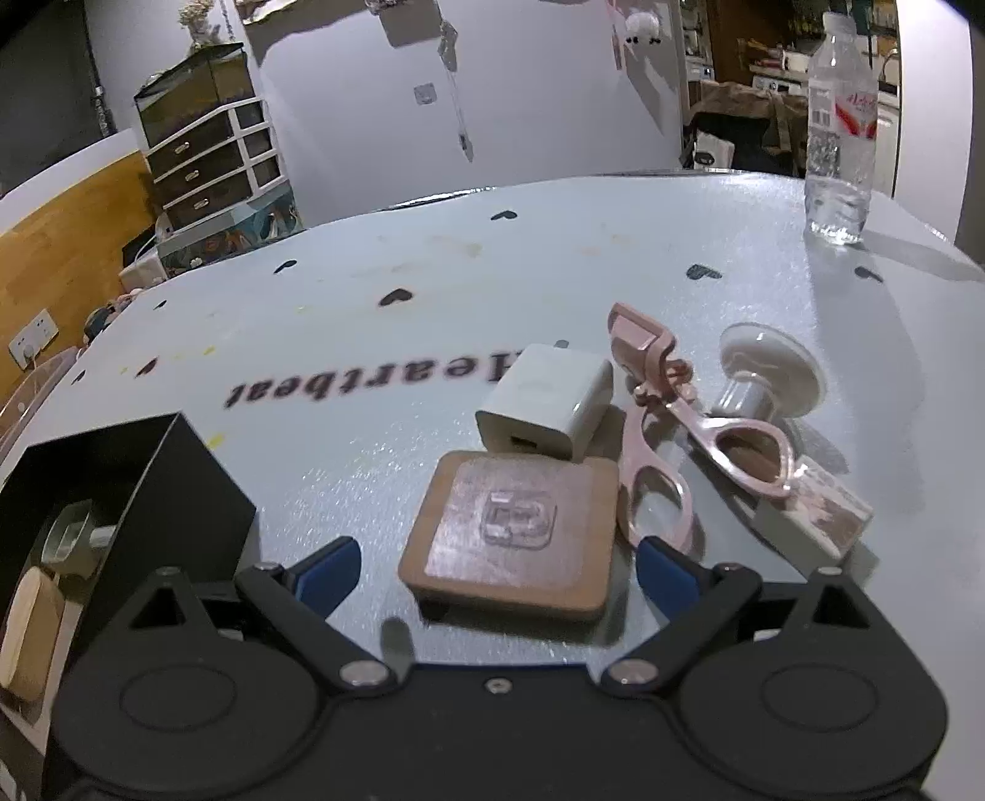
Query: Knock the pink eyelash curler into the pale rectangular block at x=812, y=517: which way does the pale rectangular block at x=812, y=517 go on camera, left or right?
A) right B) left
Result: A)
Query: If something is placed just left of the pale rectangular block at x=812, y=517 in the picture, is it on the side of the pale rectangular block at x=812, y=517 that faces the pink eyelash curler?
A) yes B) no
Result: A)
